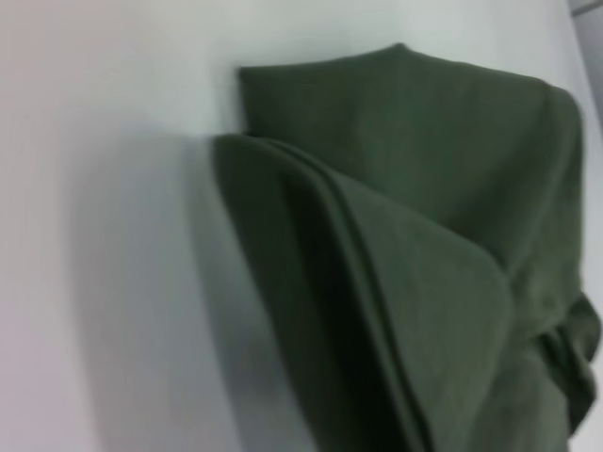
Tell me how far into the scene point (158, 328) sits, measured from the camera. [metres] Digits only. 0.173
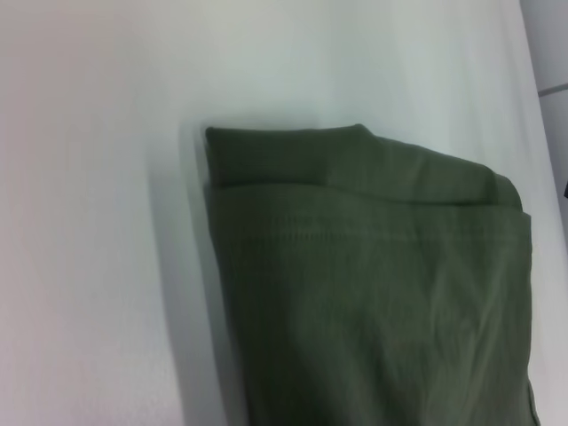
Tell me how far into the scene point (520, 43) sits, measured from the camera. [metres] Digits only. 0.708
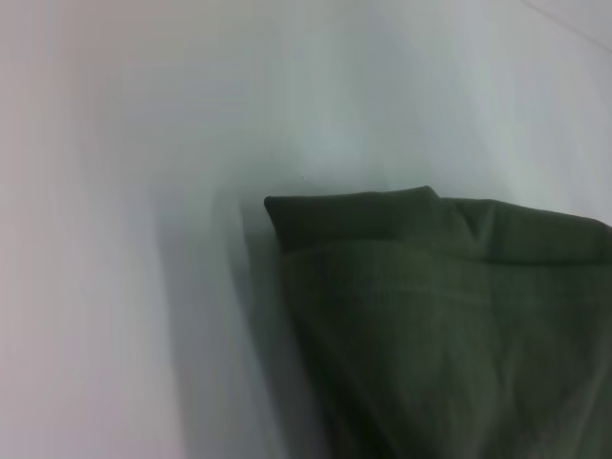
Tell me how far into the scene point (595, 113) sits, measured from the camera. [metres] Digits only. 0.510
